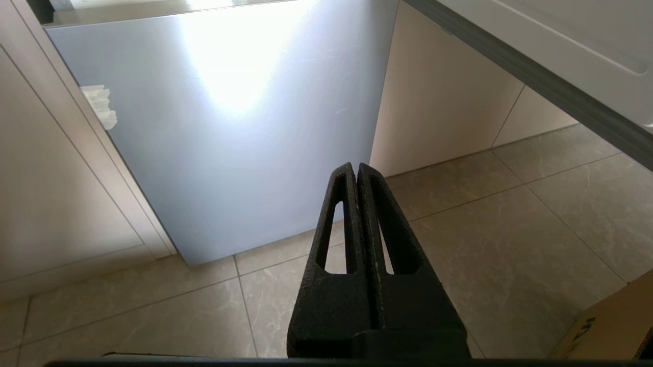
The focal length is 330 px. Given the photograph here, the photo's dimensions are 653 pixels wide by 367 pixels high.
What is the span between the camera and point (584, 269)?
3.771 ft

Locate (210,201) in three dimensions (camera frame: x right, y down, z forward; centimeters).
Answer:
(-31.1, 4.3, 87.3)

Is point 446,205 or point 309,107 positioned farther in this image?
point 446,205

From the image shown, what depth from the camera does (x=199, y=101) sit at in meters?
0.659

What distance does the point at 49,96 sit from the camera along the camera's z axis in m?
0.621

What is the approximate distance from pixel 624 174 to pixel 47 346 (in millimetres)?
2236

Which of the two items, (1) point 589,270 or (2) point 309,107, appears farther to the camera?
(1) point 589,270

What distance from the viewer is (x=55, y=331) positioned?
36.06 inches

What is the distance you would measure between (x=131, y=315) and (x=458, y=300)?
3.264 ft

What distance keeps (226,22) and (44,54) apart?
32.7cm

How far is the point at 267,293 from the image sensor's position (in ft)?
3.356

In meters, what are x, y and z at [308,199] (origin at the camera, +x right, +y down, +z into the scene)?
(-0.061, 0.043, 1.034)

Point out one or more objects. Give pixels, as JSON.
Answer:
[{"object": "cardboard box", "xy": [612, 326]}]

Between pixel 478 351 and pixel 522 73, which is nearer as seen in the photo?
pixel 522 73

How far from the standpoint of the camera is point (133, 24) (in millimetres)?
523

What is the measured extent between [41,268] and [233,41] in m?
0.848

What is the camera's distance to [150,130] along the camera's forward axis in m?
0.664

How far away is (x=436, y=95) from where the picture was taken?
41.60 inches
